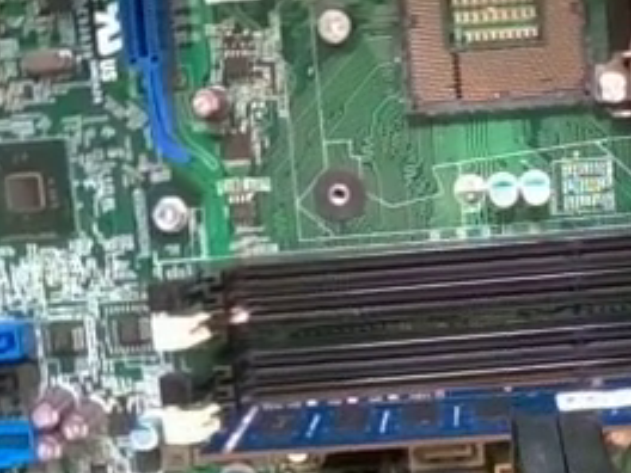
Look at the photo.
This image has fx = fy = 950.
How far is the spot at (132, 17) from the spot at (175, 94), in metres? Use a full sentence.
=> As the crow flies, the spot at (132, 17) to the spot at (175, 94) is 0.020 m.
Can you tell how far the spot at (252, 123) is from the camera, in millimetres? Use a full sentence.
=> The spot at (252, 123) has a depth from the camera of 221 mm.
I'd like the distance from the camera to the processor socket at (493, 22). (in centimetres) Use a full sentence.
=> The processor socket at (493, 22) sits 20.7 cm from the camera.
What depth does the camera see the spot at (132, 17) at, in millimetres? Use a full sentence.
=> From the lens, the spot at (132, 17) is about 211 mm away.
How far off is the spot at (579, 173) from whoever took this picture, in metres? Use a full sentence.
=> The distance between the lens and the spot at (579, 173) is 0.210 m.
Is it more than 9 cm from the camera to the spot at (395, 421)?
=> yep
